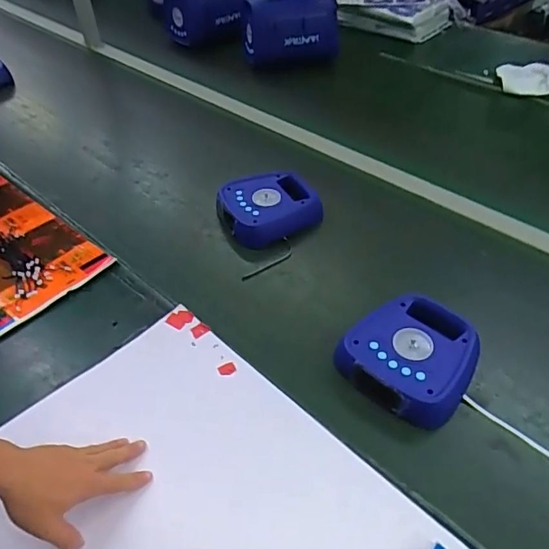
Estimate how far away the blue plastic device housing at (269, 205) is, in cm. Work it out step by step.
Edge pixels: (222, 224), (311, 187)
Physical span ≈ 17.6 cm
Apparent span = √((311 - 222)² + (224 - 187)²) = 96 px
Focal length ≈ 500 px
Distance = focal length · physical span / apparent span = 500 · 17.6 / 96 = 91.7 cm
